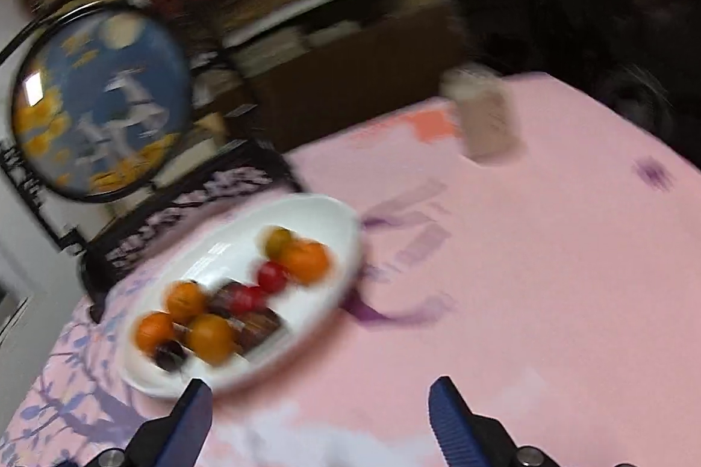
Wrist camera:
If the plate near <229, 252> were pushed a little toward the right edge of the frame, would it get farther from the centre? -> No
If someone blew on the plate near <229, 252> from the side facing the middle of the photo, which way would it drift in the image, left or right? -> Left
